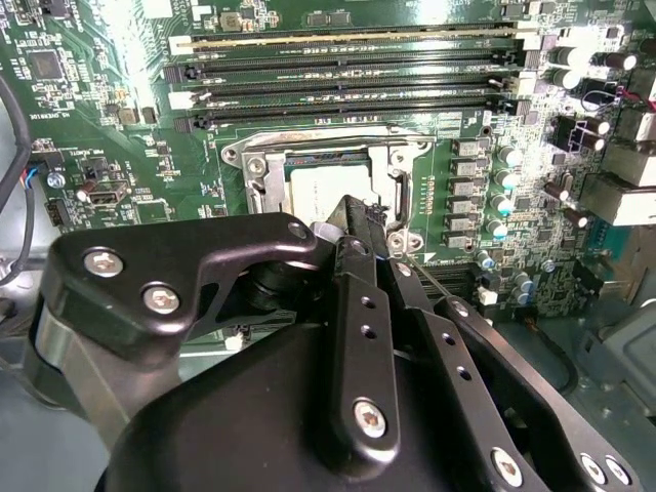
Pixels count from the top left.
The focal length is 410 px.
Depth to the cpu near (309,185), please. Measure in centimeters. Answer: approximately 20.0 centimeters
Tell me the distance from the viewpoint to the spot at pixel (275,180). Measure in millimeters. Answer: approximately 198 millimeters
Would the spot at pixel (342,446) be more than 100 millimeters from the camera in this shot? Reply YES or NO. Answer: NO
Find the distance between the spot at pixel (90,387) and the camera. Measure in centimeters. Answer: approximately 6.8 centimeters
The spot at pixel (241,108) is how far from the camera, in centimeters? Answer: approximately 18.6 centimeters
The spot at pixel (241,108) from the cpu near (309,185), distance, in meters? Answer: approximately 0.047 meters
